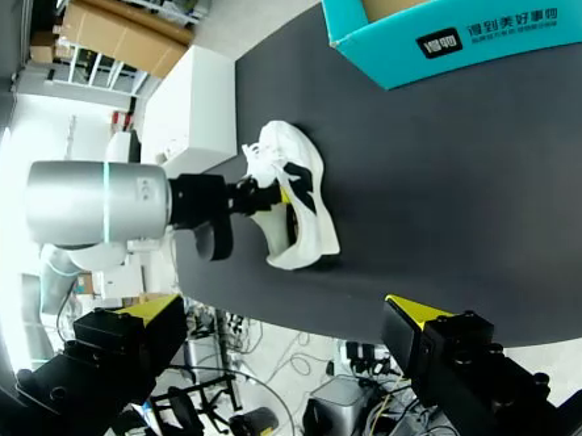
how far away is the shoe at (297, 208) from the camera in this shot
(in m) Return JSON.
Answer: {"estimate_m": 0.435}
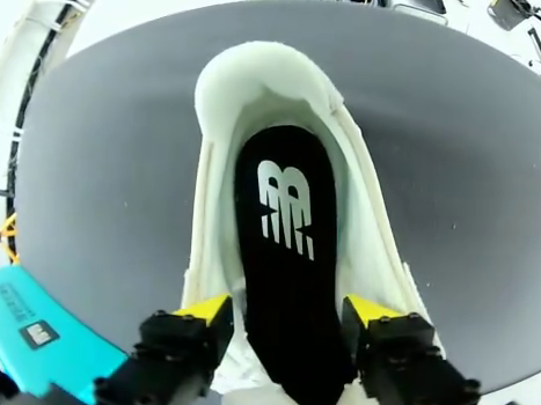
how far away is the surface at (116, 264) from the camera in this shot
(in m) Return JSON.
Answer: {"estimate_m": 0.218}
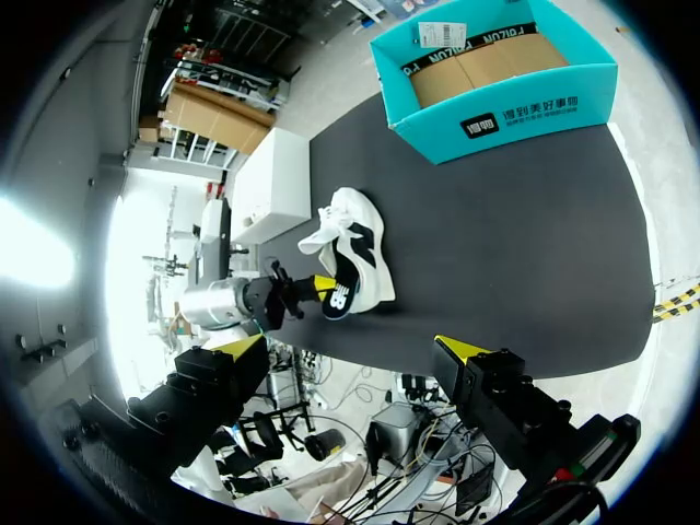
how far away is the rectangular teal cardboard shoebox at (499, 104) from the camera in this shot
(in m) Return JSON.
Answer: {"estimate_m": 0.218}
